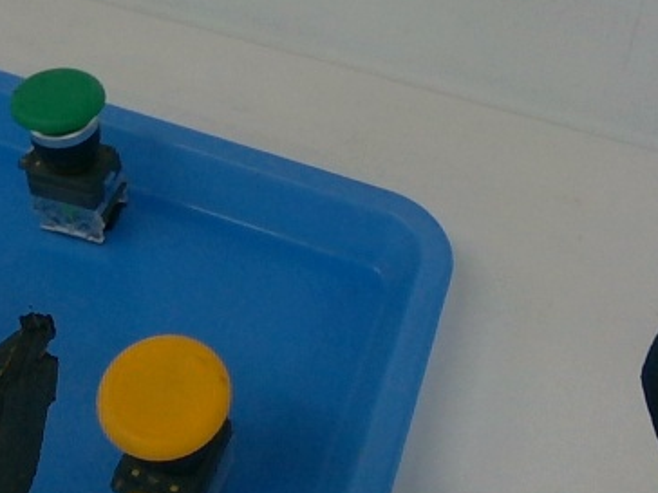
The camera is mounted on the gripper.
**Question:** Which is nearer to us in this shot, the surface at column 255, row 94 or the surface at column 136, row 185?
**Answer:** The surface at column 136, row 185.

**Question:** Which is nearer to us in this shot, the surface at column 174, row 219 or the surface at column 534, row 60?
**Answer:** The surface at column 174, row 219.

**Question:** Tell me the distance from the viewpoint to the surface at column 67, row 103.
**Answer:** About 278 millimetres.

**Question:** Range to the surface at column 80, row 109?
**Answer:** About 277 millimetres.

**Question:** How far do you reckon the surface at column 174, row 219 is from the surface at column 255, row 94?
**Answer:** About 112 millimetres.

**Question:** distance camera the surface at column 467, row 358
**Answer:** About 313 millimetres.

